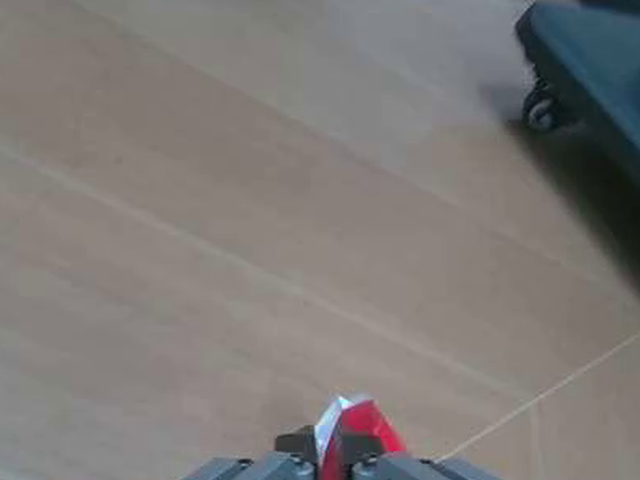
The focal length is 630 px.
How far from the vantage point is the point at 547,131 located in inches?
23.14

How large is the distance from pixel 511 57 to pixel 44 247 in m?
0.558

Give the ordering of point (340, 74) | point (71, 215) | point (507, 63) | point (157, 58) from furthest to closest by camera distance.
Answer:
point (507, 63), point (340, 74), point (157, 58), point (71, 215)

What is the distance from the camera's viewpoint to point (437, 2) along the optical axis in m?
0.678

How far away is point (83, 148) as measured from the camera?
0.315 meters

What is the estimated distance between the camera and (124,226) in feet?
0.975

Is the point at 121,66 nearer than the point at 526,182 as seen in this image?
Yes

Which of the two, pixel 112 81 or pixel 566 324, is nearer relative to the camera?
pixel 112 81

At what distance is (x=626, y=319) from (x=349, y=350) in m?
0.257

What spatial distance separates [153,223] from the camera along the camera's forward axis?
0.307 meters

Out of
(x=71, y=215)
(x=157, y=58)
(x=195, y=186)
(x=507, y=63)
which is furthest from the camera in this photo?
(x=507, y=63)

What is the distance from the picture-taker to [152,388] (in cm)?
24.7

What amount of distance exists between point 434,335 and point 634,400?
0.157 meters

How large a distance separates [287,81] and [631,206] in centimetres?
34.5

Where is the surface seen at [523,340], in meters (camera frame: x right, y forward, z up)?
(0.124, 0.388, -0.062)

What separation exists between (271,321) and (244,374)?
36 millimetres

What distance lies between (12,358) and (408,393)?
7.21 inches

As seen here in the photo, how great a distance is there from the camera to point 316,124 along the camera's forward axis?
430 millimetres

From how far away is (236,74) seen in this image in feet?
1.385

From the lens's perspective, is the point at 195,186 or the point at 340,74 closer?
the point at 195,186

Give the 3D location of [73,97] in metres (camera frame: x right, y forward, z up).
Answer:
(-0.130, 0.336, 0.075)

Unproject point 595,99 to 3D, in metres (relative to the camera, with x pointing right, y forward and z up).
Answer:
(0.205, 0.489, 0.104)

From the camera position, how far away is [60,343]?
241 millimetres
